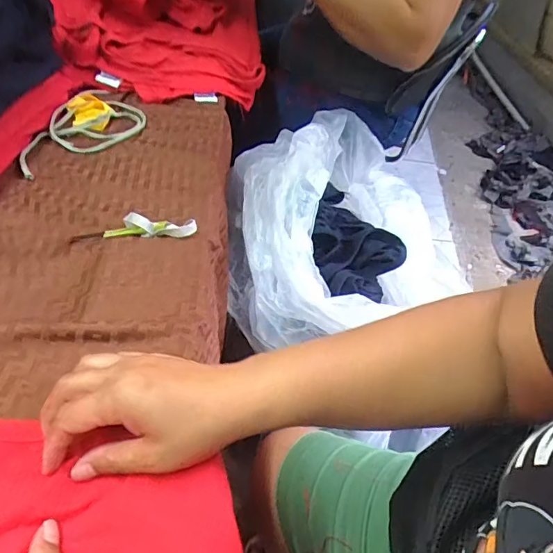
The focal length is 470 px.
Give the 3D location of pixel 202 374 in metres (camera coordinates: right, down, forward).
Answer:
(-0.046, 0.062, 0.293)

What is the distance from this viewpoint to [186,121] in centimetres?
65.4

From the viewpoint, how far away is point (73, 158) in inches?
22.52

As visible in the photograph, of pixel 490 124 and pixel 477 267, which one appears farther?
pixel 490 124

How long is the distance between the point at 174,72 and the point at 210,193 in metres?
0.29

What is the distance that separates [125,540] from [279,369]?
0.13 metres

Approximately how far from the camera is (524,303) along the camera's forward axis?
0.998ft

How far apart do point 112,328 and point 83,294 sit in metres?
0.07

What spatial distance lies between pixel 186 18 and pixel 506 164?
1.54m

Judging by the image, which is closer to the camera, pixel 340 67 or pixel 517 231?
pixel 340 67

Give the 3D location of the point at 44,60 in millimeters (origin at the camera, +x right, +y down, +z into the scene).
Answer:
(-315, -293, 634)

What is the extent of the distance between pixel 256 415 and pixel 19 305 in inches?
10.23

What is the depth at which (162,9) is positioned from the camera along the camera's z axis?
0.79m

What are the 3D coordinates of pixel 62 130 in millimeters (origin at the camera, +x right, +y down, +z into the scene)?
(-272, -185, 594)

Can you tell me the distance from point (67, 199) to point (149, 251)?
13.5 centimetres

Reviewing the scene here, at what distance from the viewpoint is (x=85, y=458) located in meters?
0.29

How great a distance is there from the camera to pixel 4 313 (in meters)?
0.41

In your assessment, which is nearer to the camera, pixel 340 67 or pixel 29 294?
pixel 29 294

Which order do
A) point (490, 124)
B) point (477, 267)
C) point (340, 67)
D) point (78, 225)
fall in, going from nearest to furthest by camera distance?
point (78, 225)
point (340, 67)
point (477, 267)
point (490, 124)

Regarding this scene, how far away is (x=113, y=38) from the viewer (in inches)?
27.60

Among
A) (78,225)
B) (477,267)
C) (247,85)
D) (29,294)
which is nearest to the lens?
(29,294)

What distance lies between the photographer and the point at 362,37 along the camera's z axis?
0.75 m

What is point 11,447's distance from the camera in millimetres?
302
